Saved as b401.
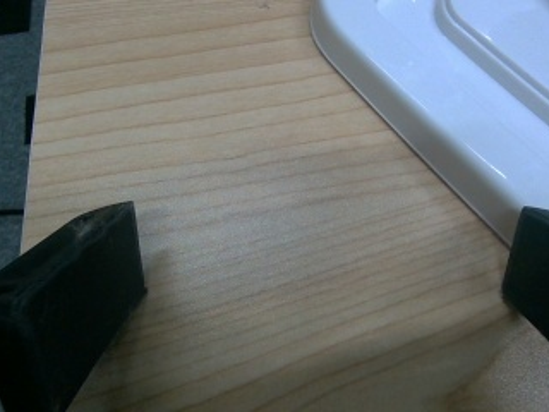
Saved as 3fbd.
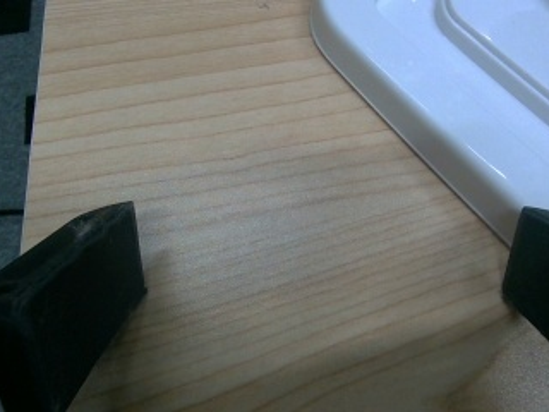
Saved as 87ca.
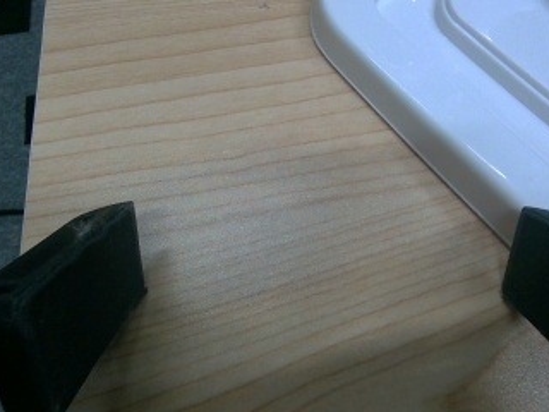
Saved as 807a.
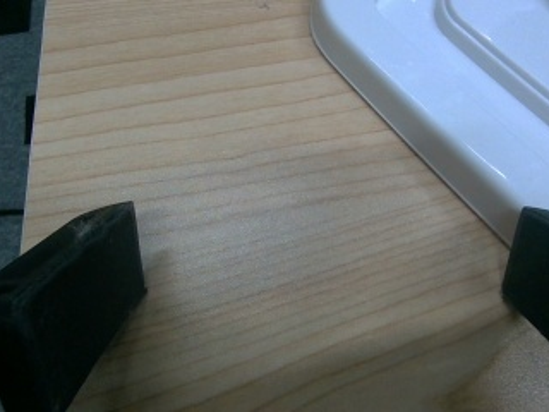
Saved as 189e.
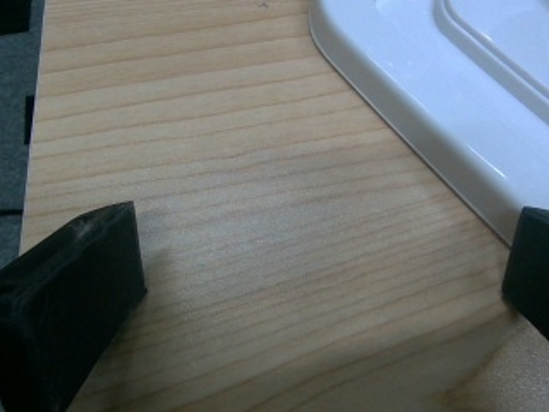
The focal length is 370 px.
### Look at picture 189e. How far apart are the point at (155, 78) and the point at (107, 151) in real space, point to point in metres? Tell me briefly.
About 0.032 m, straight-line.

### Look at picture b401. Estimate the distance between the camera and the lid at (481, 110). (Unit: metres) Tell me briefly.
0.108 m.

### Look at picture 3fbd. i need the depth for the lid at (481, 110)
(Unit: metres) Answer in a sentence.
It's 0.108 m away.

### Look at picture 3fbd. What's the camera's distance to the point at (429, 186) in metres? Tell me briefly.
Looks like 0.111 m.

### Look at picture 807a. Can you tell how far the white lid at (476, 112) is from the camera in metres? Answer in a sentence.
That's 0.108 m.

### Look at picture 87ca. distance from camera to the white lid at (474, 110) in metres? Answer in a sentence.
It's roughly 0.109 m from the lens.

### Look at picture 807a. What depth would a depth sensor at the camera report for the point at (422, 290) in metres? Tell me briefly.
0.098 m.

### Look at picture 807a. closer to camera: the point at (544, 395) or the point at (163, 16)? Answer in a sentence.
The point at (544, 395) is closer.

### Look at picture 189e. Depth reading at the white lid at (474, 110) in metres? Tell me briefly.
Around 0.109 m.

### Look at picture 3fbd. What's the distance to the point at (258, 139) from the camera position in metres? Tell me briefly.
0.120 m or so.

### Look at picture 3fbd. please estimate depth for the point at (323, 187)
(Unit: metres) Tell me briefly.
Roughly 0.112 m from the viewpoint.

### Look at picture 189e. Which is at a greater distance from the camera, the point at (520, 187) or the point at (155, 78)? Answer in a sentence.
I think the point at (155, 78).

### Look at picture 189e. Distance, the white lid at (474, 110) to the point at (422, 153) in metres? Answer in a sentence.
It's about 0.019 m.

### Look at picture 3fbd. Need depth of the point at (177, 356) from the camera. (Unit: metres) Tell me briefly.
Roughly 0.094 m from the viewpoint.

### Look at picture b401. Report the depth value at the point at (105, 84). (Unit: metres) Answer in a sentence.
It's about 0.131 m away.

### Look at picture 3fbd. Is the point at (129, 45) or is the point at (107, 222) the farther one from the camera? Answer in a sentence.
The point at (129, 45) is further.

